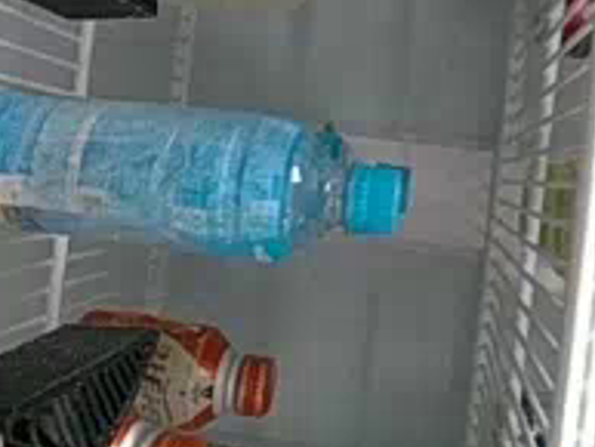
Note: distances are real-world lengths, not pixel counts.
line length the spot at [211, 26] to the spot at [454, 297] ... 12.4 inches
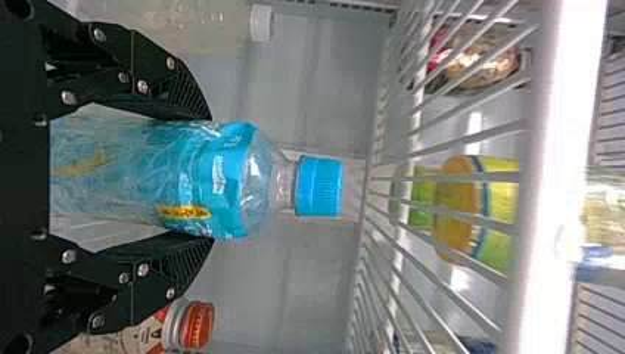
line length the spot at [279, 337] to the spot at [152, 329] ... 8.1 inches
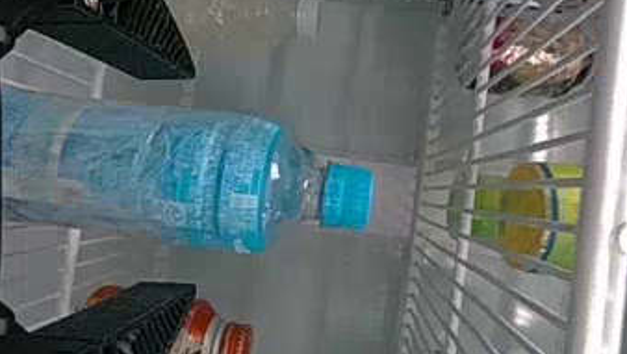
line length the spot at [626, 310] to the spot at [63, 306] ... 22.4 inches
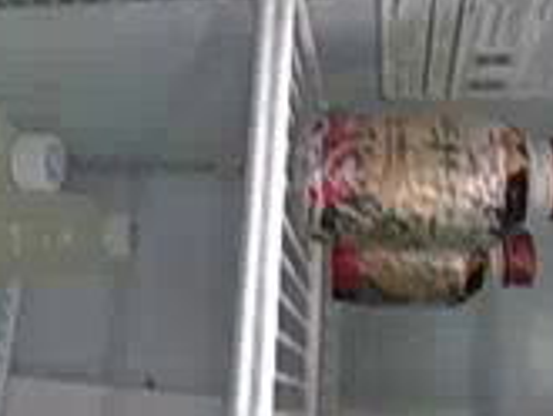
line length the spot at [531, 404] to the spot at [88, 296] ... 14.5 inches
